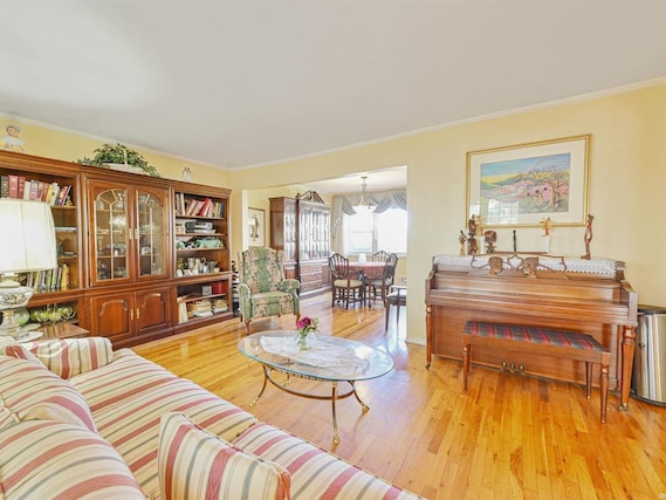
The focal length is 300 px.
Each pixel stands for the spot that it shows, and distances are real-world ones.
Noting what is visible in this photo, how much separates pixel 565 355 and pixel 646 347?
2.16 ft

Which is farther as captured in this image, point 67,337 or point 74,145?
point 74,145

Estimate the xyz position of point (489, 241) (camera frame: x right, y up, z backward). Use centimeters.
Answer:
(156, 8, -304)

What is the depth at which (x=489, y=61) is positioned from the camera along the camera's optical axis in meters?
2.13

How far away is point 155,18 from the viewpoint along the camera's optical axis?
1.65 metres

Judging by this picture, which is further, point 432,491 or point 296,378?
point 296,378

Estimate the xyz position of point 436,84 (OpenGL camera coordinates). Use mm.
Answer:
(819, 1317, -2430)

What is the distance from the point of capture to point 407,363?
297 cm

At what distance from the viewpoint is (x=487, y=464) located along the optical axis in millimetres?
1648

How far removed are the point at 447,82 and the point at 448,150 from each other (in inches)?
38.0

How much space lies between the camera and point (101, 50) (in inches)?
75.7

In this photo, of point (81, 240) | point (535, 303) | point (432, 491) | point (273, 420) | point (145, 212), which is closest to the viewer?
point (432, 491)

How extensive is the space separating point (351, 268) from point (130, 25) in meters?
4.47

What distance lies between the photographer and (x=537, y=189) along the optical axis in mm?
2850

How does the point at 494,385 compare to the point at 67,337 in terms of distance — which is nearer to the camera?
the point at 67,337

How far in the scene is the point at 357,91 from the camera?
8.27ft

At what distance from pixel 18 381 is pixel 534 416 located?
270 centimetres

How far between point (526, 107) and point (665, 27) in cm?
103

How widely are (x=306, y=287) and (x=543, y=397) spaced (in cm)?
453

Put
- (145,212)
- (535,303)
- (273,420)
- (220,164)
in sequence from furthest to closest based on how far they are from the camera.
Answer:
(220,164), (145,212), (535,303), (273,420)

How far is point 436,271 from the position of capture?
3.04 meters

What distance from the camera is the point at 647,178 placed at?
2472mm

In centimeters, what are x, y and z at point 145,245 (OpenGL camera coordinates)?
(-225, 6, -357)
